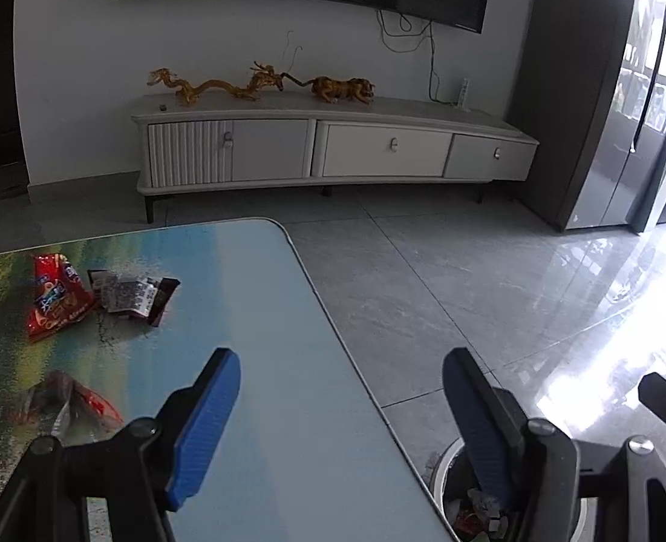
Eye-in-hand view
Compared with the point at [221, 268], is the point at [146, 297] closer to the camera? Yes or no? Yes
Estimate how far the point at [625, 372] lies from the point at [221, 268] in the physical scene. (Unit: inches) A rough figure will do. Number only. 51
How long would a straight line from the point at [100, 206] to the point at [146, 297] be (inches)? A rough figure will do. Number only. 52
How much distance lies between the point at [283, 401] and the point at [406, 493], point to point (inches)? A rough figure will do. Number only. 5
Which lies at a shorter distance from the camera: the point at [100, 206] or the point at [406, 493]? point at [406, 493]
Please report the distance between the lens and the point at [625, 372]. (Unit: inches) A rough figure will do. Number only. 37
